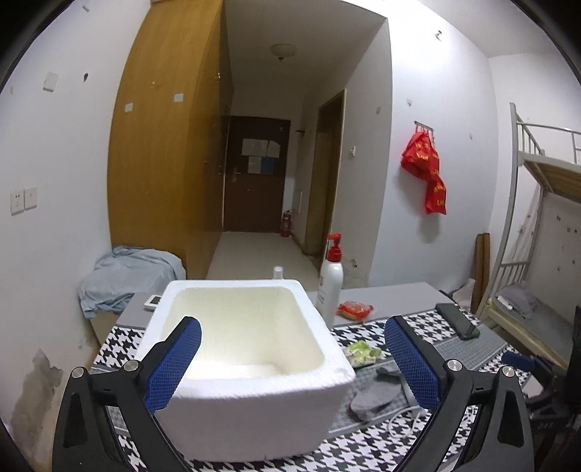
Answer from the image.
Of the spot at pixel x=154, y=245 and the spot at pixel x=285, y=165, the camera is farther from the spot at pixel x=285, y=165.
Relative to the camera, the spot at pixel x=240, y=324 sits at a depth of 0.29 meters.
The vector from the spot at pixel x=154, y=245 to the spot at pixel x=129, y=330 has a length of 1.11 meters.
